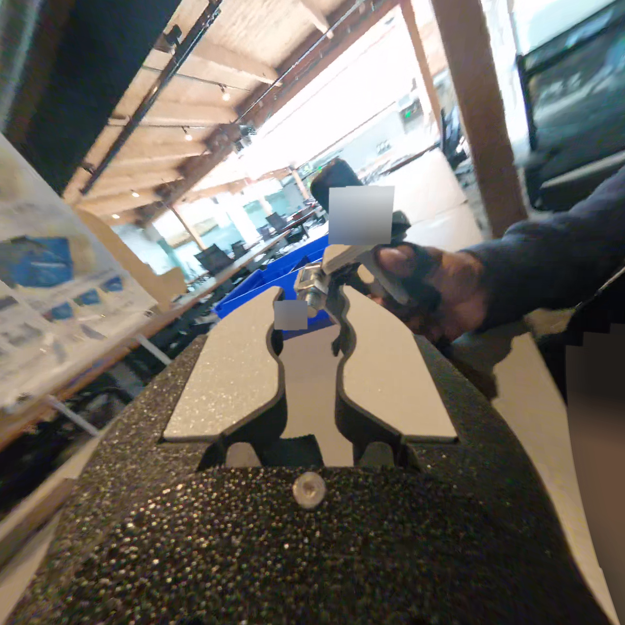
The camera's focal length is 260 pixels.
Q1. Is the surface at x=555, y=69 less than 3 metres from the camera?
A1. Yes.

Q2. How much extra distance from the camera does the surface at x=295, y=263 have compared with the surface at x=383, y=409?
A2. 0.571 metres.

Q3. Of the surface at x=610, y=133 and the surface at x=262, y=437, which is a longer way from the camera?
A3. The surface at x=610, y=133.

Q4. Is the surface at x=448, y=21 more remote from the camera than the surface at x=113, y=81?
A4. No.

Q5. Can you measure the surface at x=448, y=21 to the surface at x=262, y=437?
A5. 1.917 metres.

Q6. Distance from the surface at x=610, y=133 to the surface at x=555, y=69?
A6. 0.353 metres.

